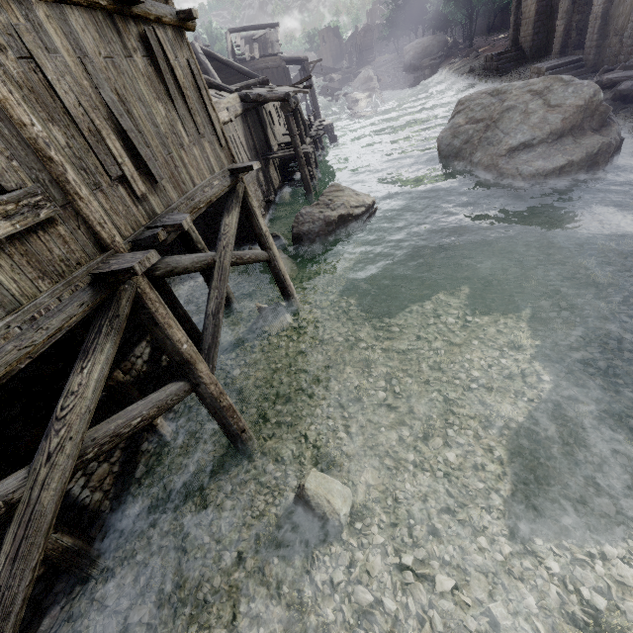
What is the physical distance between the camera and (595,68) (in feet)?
65.6

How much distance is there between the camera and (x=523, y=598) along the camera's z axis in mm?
4172

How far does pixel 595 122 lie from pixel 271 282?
13327 mm

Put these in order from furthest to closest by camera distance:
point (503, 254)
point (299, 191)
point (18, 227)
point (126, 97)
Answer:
point (299, 191)
point (503, 254)
point (126, 97)
point (18, 227)

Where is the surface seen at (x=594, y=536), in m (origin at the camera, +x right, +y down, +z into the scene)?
(3.94, 3.12, 4.48)

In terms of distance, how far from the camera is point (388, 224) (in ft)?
45.9

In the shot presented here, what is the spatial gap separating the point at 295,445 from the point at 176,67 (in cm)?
761

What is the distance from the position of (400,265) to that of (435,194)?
6.39 metres

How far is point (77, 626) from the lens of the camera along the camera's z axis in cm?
491

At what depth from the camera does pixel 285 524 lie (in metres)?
5.49

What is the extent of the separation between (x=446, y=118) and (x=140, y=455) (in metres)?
30.6

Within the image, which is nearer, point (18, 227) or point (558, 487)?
point (18, 227)

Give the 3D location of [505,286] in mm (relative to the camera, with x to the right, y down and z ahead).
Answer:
(5405, -861, 9031)

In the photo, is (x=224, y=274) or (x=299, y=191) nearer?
(x=224, y=274)

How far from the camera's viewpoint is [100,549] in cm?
557

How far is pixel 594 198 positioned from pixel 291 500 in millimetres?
13956

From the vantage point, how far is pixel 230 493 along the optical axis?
6.11 metres

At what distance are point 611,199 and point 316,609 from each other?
14.6 meters

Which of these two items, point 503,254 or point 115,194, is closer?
point 115,194

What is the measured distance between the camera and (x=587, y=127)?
1173 centimetres

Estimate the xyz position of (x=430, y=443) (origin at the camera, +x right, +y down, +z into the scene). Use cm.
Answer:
(219, 243, 606)

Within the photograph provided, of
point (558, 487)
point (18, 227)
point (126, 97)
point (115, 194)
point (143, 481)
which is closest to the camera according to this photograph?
point (18, 227)

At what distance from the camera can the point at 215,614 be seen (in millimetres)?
4723
